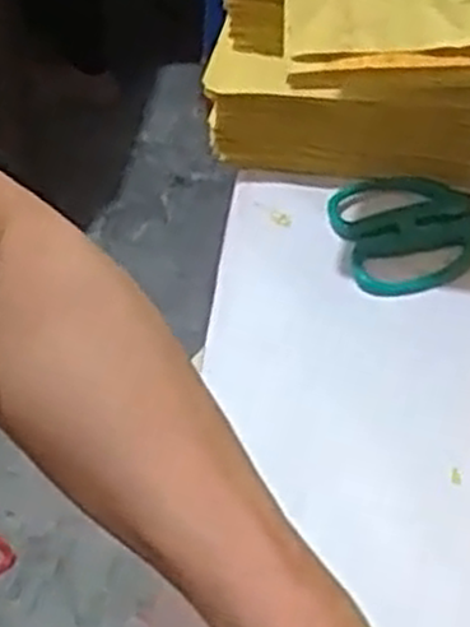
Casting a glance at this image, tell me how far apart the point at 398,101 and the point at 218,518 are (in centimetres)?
31.8

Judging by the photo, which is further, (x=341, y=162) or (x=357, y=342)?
(x=341, y=162)

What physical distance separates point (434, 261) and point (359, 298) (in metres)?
0.050

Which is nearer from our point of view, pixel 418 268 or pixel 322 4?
pixel 322 4

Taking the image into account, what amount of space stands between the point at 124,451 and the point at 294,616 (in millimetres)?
70

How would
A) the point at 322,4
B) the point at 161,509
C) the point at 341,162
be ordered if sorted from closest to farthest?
the point at 161,509 < the point at 322,4 < the point at 341,162

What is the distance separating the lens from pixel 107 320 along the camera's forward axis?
0.325 meters

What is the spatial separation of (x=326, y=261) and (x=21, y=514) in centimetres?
101.4

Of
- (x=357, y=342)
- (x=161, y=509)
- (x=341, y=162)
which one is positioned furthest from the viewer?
(x=341, y=162)

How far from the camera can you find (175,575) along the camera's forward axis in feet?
1.066

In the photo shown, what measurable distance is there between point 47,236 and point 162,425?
7.9 centimetres

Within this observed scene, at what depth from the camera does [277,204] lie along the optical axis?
60.9cm

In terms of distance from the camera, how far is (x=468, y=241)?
1.871 feet

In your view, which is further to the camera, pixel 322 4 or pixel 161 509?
pixel 322 4

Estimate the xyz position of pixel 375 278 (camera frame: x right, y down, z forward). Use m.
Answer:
(0.079, -0.020, 0.558)

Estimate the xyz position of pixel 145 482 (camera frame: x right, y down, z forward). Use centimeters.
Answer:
(-2.8, 5.2, 31.5)

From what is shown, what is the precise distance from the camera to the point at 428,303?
0.546m

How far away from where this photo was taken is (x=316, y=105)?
57.3 centimetres

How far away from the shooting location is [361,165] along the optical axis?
60.2 centimetres

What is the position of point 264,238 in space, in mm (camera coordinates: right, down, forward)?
(17, -45, 587)

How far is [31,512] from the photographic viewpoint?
1470mm

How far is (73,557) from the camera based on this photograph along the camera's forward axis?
1.446 metres

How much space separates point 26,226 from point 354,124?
29.0 cm
